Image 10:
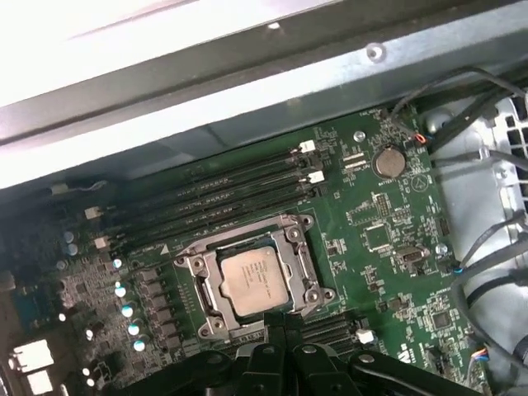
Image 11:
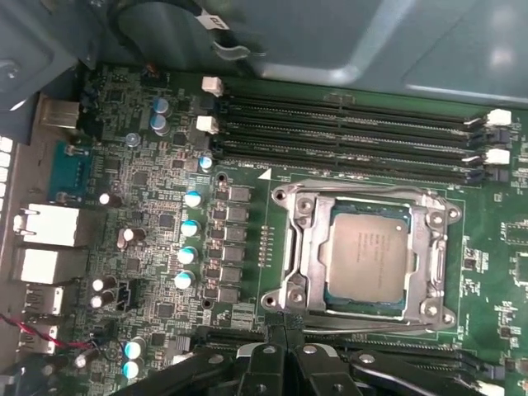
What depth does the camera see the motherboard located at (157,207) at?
17.7cm
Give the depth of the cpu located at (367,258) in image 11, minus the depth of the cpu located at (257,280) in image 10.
-6.2cm
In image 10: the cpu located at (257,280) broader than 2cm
Yes
